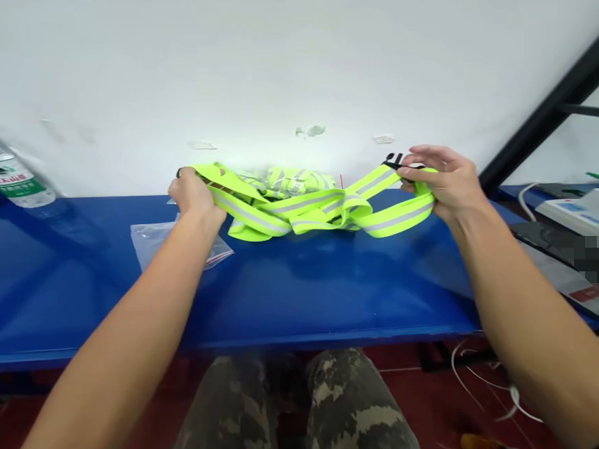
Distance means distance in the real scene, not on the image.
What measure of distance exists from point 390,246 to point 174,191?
37.4 centimetres

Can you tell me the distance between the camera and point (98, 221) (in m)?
0.556

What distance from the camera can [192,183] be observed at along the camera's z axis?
0.268m

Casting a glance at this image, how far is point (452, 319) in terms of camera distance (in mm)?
412

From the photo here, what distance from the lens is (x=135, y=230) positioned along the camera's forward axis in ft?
1.208

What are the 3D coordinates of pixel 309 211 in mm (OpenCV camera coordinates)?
(13, -27, 325)

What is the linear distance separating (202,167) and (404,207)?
0.299 m

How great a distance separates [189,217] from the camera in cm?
25.2

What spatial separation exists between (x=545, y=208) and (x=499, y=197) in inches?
4.22

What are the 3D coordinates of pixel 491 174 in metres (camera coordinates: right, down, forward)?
(0.463, -0.161, 0.558)

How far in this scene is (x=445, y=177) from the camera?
0.270 meters

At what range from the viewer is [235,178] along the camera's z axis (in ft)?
1.113

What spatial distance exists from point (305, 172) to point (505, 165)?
1.562 ft

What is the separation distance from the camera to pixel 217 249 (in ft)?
1.149

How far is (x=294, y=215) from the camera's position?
31.8cm

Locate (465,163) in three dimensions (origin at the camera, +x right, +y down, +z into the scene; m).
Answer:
(0.205, -0.101, 0.283)
